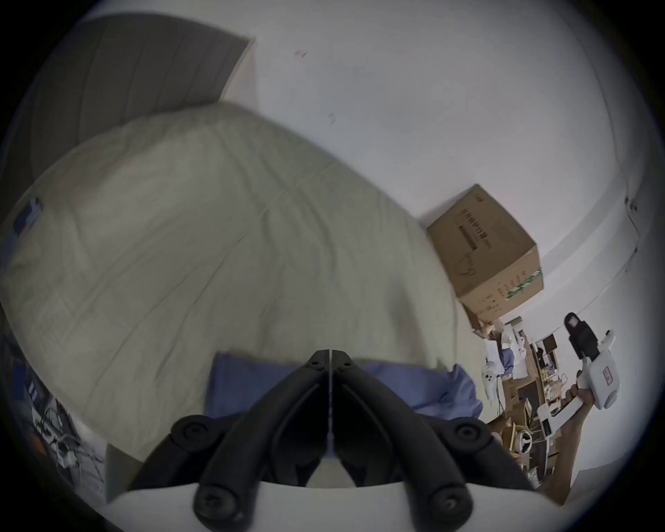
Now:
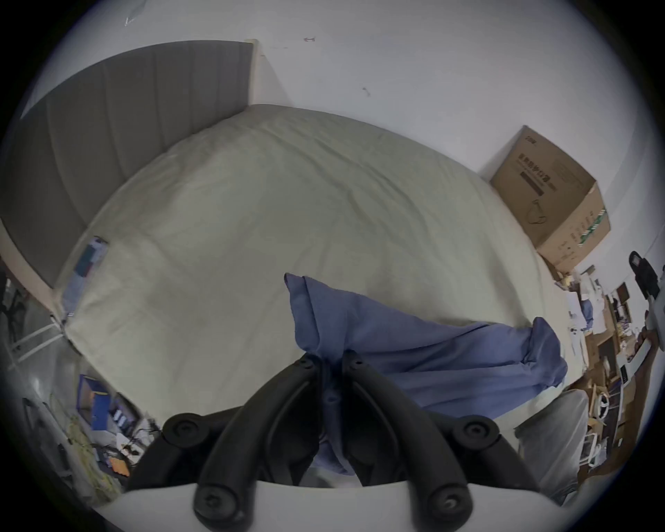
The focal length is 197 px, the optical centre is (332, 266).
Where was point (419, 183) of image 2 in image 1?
[346, 217]
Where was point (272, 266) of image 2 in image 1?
[163, 274]
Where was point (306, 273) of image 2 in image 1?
[190, 289]
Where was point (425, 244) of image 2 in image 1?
[329, 279]
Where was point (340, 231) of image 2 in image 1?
[240, 251]
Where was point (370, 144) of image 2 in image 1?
[313, 169]
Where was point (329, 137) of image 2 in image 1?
[275, 153]
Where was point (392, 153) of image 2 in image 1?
[331, 183]
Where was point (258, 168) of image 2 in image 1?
[190, 168]
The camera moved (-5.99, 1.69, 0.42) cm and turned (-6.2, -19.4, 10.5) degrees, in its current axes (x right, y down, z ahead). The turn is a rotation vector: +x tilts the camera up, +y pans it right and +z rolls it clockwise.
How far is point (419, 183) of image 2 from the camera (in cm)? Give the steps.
Match in image 1: (346, 217)
Lens distortion: too large to triangulate
Depth by eye ≈ 50.4 cm
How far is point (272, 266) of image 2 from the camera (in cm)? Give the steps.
Match in image 1: (163, 274)
Lens distortion: too large to triangulate
Depth by eye ≈ 25.0 cm
